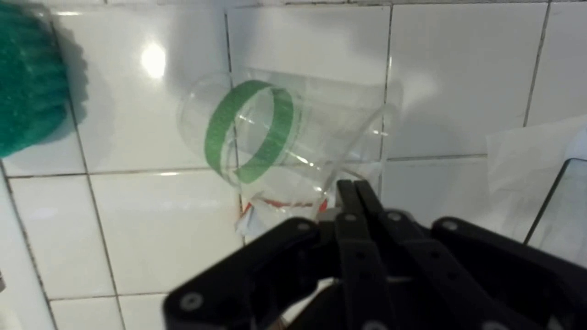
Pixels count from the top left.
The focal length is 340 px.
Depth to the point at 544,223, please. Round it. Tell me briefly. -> It's about 11 inches away.
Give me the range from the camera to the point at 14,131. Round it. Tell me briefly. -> About 8 inches from the camera.
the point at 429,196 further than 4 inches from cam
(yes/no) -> Yes
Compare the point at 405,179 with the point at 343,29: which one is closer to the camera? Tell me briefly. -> Going with the point at 343,29.
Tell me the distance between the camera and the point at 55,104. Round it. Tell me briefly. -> It's roughly 8 inches from the lens.
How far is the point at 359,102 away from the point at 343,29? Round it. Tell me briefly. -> roughly 2 inches
